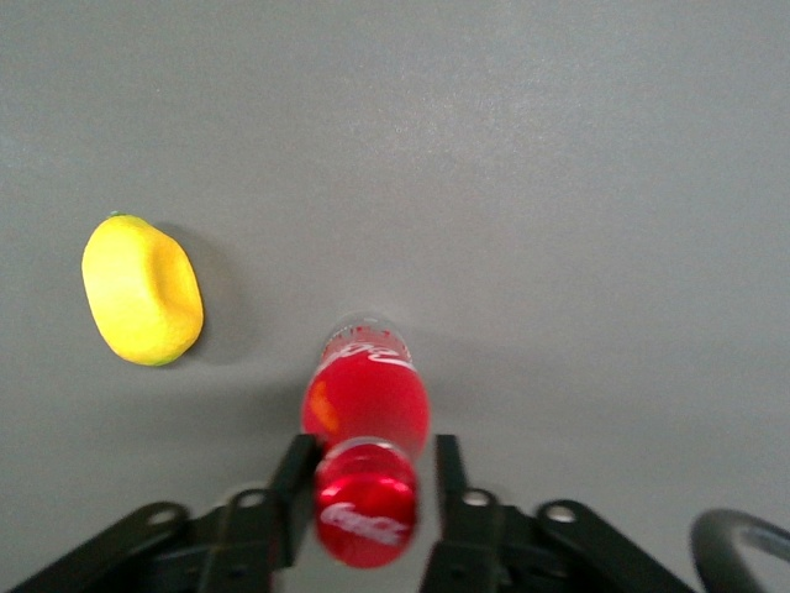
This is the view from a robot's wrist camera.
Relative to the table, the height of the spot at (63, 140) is zero millimetres.
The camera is two hundred ninety-three millimetres above the table.
